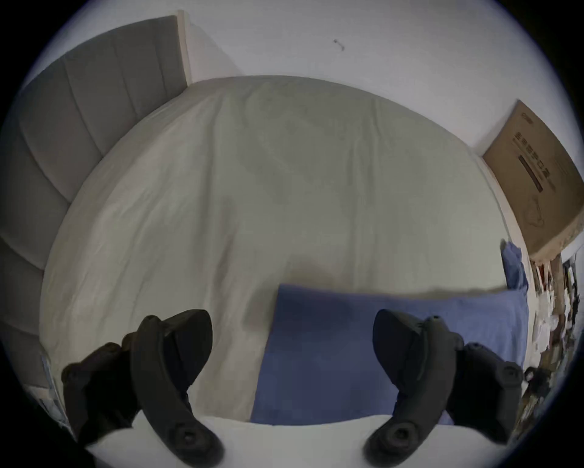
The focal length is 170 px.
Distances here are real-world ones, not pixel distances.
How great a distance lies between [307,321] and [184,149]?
0.272 metres

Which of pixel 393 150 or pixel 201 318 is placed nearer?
pixel 201 318

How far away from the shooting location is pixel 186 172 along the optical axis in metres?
0.183

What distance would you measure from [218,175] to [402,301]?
0.236m

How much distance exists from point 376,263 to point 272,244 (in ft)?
0.320

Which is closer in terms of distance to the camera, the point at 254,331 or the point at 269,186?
the point at 254,331

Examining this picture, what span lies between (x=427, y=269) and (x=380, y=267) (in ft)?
0.216

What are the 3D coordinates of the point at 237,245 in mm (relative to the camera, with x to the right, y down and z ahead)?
(-48, 9, 146)

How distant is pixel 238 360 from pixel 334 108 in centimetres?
43.7

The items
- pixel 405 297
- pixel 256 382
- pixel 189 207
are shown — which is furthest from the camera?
pixel 189 207

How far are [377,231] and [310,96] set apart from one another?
0.376 metres

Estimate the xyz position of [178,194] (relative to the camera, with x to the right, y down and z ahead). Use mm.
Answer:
(-130, -45, 166)

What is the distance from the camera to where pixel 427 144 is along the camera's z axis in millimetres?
298

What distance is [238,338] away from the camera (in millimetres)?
111

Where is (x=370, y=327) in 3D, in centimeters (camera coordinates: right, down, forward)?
(6.5, 7.7, 12.1)

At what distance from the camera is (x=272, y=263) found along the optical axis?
14.1cm

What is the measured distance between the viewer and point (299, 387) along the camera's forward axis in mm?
96

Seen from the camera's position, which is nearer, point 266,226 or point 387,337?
point 387,337

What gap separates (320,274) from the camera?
0.140 meters

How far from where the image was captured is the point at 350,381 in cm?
9.9

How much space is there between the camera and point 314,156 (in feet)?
0.687

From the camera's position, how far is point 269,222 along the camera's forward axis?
0.158 m

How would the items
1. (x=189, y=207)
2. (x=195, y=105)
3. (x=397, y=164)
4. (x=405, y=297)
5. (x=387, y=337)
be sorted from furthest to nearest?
1. (x=195, y=105)
2. (x=397, y=164)
3. (x=189, y=207)
4. (x=405, y=297)
5. (x=387, y=337)
